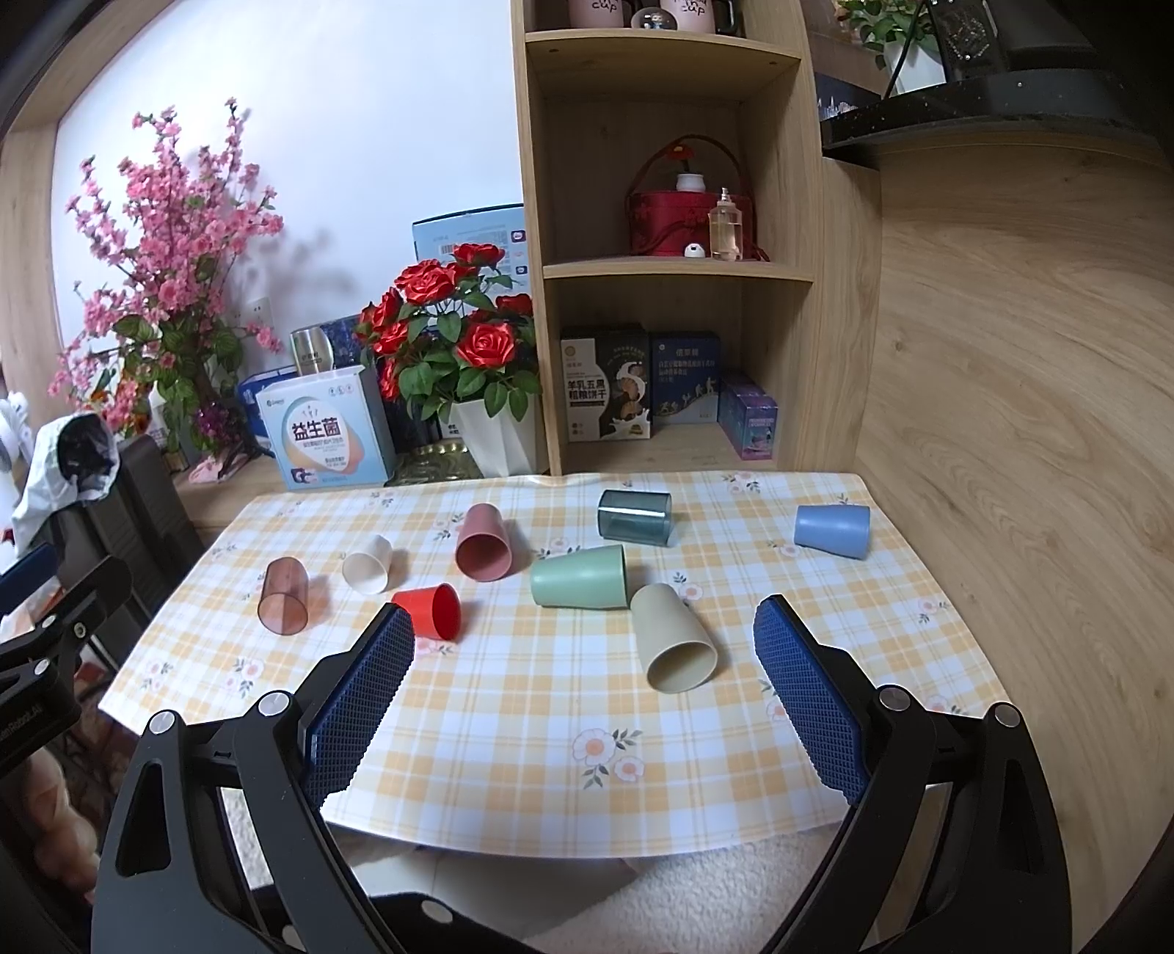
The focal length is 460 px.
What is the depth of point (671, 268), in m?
0.582
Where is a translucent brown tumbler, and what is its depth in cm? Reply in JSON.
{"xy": [283, 614], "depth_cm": 47.1}
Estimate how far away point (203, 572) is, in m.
0.593
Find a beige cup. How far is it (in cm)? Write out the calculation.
Position in the image: (666, 621)
Opposite edges: (637, 650), (701, 624)
Apparent span = √((701 − 637)² + (650 − 624)²) = 69 px
Actual span ≈ 6.4 cm
Distance = focal length × actual span / apparent span = 460 × 6.4 / 69 = 42.7 cm
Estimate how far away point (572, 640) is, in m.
0.482
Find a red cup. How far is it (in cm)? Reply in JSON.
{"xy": [434, 607], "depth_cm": 46.6}
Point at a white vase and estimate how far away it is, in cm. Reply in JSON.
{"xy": [507, 445], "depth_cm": 74.7}
